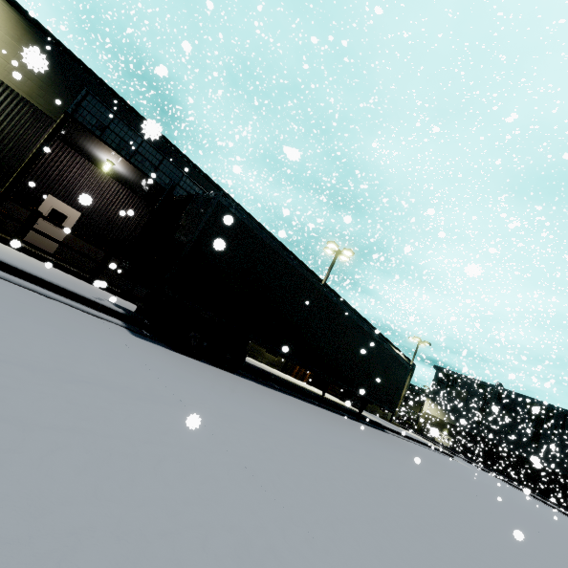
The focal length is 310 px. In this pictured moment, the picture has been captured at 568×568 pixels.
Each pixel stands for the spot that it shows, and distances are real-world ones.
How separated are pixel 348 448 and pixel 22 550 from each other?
5945 millimetres

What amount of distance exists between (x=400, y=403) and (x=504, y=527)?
35.6m

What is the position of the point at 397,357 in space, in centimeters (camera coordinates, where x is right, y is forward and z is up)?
(590, 1615, -380)

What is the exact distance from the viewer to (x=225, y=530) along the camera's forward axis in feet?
5.53

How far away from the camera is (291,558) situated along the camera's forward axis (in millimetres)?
1736

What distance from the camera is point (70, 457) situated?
1611 mm

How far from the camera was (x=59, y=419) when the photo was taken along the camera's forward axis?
1913mm

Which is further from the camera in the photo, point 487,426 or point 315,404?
point 487,426

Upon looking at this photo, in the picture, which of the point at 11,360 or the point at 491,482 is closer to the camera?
the point at 11,360

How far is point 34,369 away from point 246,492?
1912mm

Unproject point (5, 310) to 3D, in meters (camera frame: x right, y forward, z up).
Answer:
(-3.37, 3.65, -0.32)

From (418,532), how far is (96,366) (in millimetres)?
3816

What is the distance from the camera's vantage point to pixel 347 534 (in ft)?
7.89

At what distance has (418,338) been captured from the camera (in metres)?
35.1

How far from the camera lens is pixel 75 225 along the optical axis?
49.1ft

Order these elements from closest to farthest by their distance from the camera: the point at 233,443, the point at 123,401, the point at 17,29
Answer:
the point at 123,401, the point at 233,443, the point at 17,29

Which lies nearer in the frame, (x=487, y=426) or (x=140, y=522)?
(x=140, y=522)

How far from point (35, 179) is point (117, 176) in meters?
3.34

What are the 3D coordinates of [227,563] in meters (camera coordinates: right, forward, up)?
(-0.27, 1.45, -1.31)

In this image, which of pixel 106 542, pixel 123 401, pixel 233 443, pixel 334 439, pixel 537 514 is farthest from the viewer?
pixel 537 514

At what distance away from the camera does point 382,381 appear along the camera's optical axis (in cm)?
1539

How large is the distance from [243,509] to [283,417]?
4093 mm

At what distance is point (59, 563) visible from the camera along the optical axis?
41.3 inches
